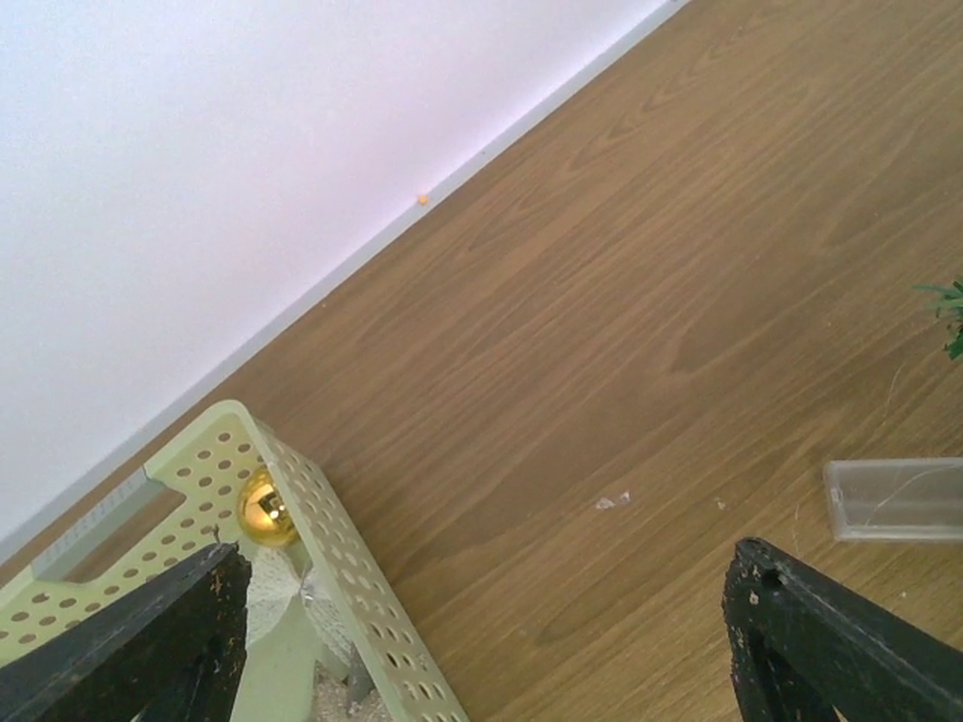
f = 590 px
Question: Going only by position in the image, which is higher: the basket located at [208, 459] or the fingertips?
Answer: The basket located at [208, 459]

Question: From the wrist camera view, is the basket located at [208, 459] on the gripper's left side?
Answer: Yes

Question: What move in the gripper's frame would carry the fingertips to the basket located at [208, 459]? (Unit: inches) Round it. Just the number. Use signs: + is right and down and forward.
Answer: [-6, 5, 8]

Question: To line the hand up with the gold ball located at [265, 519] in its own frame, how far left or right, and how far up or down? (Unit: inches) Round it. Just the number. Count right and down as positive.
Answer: [-5, 6]

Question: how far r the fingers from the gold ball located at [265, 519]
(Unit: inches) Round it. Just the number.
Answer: 11

